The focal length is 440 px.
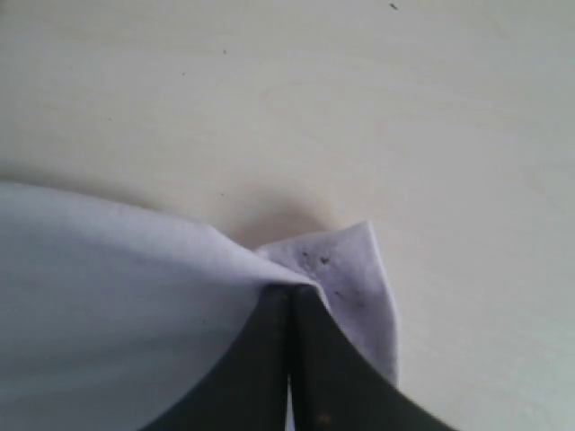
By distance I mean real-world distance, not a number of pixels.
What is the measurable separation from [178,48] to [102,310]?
3.01 inches

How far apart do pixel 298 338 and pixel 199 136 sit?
0.209ft

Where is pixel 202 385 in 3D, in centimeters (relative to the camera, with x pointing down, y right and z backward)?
(3.1, -1.4, -7.3)

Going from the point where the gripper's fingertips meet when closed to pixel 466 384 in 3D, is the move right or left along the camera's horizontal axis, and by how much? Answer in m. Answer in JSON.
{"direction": "right", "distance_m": 0.047}

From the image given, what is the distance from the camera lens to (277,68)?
0.132m

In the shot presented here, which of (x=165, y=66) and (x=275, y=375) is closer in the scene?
(x=275, y=375)

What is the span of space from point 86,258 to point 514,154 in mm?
123

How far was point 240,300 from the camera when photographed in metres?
0.116

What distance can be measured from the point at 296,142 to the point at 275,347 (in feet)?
0.203

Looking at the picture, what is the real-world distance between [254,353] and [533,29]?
129 millimetres

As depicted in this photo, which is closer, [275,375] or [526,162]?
[275,375]

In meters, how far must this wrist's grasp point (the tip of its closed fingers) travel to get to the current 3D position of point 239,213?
0.033

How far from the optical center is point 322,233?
121mm

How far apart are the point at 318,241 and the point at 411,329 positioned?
1.38 inches

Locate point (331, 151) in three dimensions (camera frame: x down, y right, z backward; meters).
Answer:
(-0.014, 0.013, -0.128)

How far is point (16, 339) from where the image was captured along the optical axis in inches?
4.48

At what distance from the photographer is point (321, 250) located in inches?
4.57

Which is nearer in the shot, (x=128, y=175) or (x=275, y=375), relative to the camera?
(x=275, y=375)

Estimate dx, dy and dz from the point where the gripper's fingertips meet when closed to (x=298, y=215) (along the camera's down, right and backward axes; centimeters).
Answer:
(-2.9, 0.2, -0.4)

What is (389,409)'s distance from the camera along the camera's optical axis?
0.216 feet

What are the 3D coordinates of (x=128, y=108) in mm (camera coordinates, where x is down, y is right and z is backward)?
(-26, -45, -127)

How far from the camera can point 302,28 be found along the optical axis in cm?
13.4

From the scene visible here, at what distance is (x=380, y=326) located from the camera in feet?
0.384

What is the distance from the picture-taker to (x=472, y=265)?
0.408 ft
